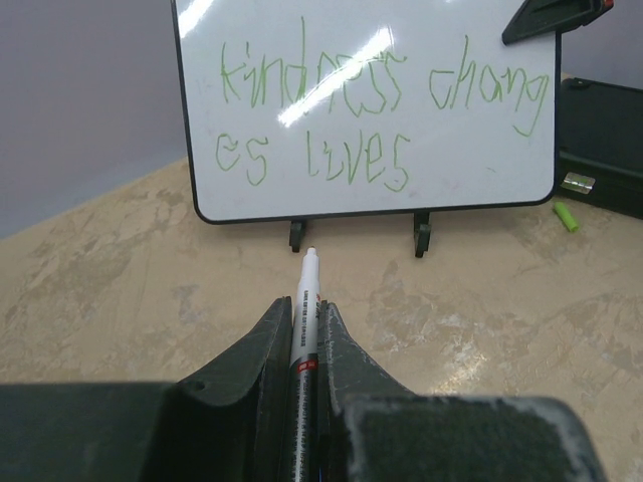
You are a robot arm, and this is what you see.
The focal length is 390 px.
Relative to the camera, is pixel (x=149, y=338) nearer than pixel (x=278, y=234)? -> yes
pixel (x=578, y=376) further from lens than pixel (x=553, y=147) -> no
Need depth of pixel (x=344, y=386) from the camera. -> about 7.1 centimeters
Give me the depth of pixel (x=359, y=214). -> about 46.1 centimeters
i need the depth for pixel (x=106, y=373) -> about 40.2 centimeters
